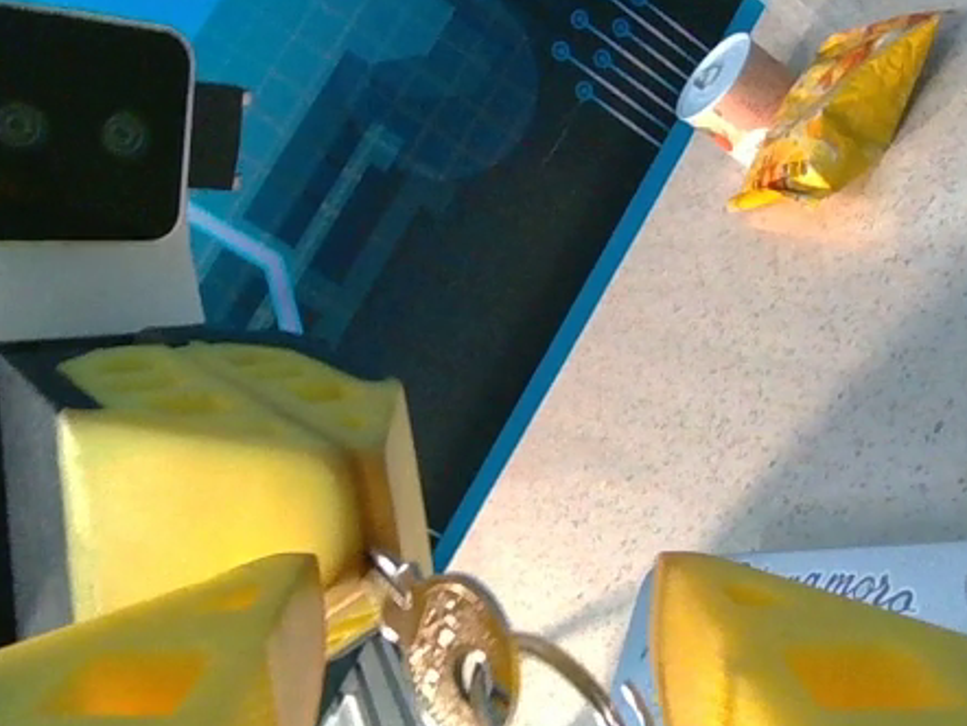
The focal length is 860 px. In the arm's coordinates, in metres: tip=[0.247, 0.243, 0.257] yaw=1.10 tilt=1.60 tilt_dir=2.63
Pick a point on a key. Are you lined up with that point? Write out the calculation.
Key: pixel (460, 626)
Spot straight below the gripper: (486, 595)
Offset right in the image ~ 0.001 m
Offset up in the image ~ -0.007 m
Image right, in the arm's axes = (cos(yaw), sin(yaw)) = (cos(1.10), sin(1.10)) = (0.454, 0.891)
Image up, in the arm's axes = (-sin(yaw), cos(yaw)) = (-0.891, 0.454)
Move = offset right * image right + offset up * image up = 0.001 * (0.454, 0.891) + (-0.007) * (-0.891, 0.454) = (0.007, -0.002) m
New position = tip + move = (0.247, 0.243) + (0.007, -0.002) = (0.254, 0.241) m
Length of the move = sqrt(0.007**2 + (-0.002)**2) = 0.007 m
Lined up (within 0.02 m)? 0.007 < 0.02, so yes
